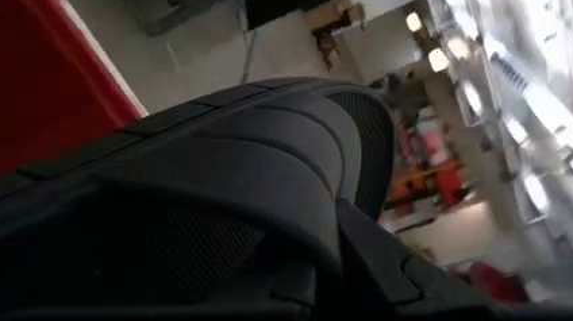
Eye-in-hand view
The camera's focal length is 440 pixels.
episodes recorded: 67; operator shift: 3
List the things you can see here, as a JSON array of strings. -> ["large black textured object", "red surface", "pale floor", "bright lights", "blurry red and orange items"]
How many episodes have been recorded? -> 67 episodes
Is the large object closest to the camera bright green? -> No, it's black.
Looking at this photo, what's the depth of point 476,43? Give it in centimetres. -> 452
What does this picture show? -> A tilted, blurry view of a large black textured object close to the camera, with a bright red surface on the left and a cluttered, brightly lit room behind.
